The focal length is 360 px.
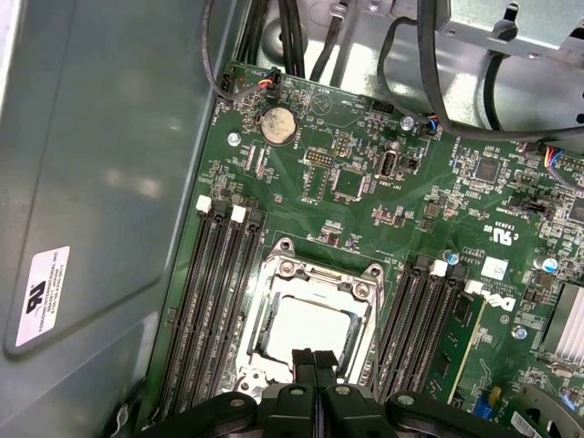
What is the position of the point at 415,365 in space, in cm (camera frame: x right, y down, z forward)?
(7.4, 8.5, 21.6)

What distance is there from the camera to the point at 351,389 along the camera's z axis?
0.116 meters

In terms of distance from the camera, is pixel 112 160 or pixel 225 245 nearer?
pixel 112 160

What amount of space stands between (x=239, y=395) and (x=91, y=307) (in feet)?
0.254

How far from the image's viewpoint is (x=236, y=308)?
0.221 metres

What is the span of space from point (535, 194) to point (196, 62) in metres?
0.200

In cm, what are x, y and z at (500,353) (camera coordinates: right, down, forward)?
(12.6, 7.9, 21.6)

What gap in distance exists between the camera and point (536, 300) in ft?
0.688

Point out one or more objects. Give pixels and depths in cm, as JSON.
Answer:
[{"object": "cpu cover", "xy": [319, 273], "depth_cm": 21.2}]

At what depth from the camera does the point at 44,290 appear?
114mm

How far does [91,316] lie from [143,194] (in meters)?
0.056

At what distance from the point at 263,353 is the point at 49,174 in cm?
15.9

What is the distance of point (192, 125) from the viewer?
197 mm

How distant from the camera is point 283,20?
215 mm

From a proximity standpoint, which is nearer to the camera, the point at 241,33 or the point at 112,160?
the point at 112,160

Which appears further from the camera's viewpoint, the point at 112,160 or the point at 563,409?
the point at 563,409

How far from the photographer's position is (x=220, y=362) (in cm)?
22.6

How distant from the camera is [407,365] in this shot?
0.712 feet
